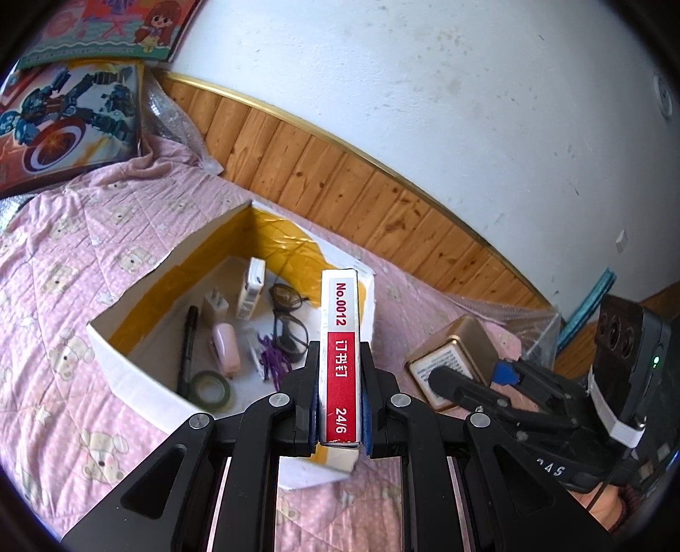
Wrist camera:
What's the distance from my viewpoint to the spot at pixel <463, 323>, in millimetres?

157

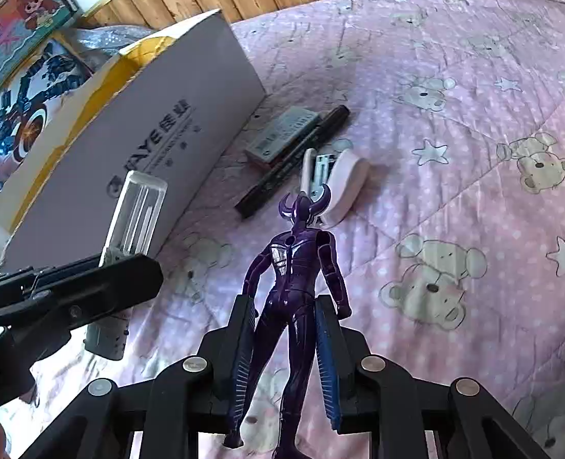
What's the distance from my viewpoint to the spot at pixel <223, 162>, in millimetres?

306

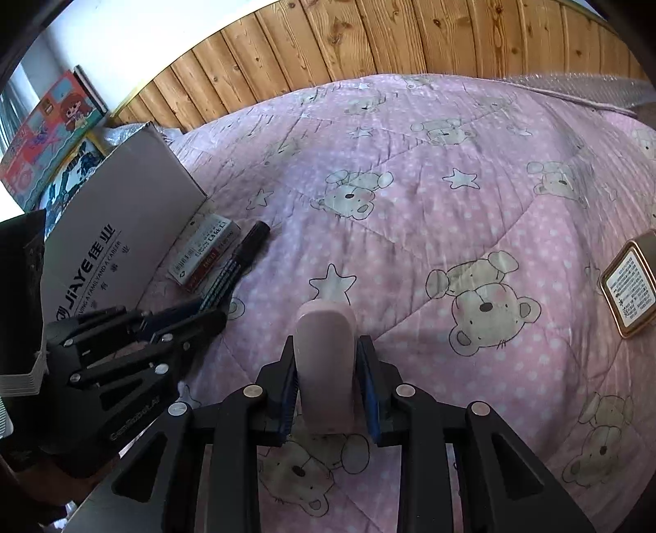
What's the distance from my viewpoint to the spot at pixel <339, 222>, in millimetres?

176

